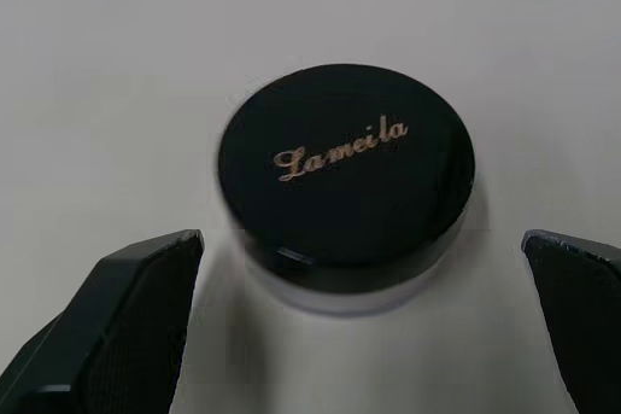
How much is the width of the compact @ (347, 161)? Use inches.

I'd estimate 1.9 inches.

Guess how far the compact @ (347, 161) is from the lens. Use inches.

It's roughly 3.7 inches from the lens.

